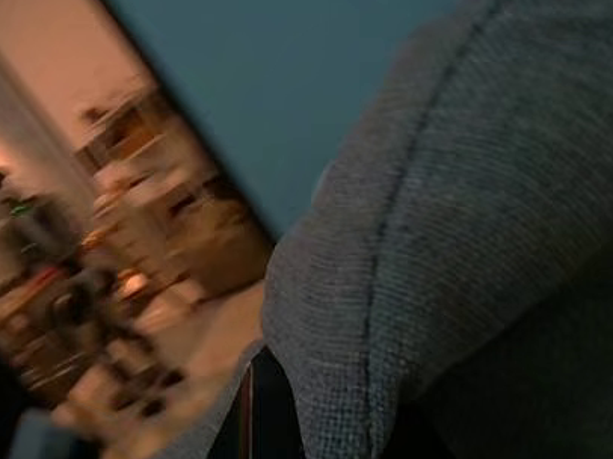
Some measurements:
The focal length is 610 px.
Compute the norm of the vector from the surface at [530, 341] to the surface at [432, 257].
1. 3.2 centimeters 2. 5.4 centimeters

1.

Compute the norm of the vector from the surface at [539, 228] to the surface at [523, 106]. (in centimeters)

1.5 centimeters

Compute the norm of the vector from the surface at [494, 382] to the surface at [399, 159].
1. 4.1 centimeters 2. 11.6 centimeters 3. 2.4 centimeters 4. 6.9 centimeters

1.

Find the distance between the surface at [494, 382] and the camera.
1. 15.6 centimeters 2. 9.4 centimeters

2.

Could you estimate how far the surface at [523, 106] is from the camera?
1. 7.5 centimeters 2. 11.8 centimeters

1.

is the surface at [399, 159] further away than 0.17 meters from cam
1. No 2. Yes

1.

